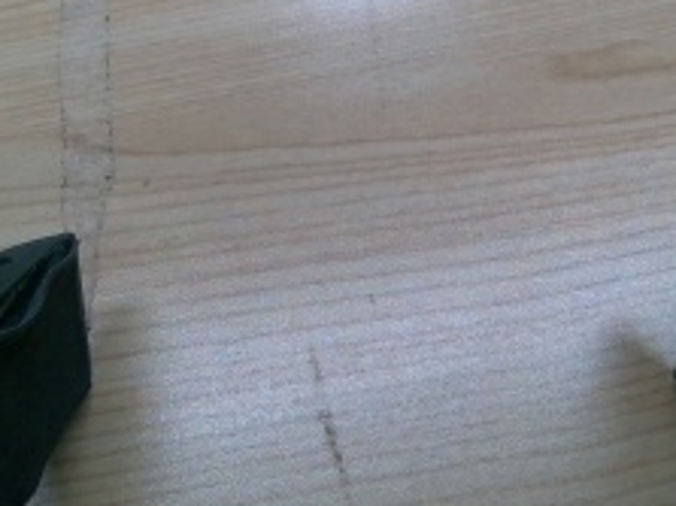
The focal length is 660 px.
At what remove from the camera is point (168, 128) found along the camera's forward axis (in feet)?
0.400

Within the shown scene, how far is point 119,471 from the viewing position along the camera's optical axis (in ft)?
0.320

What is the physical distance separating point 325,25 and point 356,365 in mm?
70

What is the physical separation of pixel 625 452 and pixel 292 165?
0.071 metres

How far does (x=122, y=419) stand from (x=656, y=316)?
8.6cm

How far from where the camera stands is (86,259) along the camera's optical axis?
0.365ft

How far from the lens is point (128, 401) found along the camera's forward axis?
10.2 centimetres

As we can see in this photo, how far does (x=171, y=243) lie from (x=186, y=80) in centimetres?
3.5

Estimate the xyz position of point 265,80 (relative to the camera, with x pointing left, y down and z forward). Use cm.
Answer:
(1.4, -3.4, 12.7)

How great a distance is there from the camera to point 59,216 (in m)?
0.114

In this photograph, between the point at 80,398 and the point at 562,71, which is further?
the point at 562,71

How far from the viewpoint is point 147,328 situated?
0.106 m

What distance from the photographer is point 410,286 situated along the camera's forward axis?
11.0cm

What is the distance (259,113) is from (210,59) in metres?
0.017

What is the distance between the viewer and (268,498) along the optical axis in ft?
0.316

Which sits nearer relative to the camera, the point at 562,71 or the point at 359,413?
the point at 359,413

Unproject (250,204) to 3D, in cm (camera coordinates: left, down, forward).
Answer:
(1.6, -0.9, 11.5)

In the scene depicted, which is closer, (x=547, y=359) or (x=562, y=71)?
(x=547, y=359)

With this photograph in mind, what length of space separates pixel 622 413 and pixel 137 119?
9.7 cm

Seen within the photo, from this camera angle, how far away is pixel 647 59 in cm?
12.9

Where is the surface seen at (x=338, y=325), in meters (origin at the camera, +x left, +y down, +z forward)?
(0.000, 0.012, 0.107)
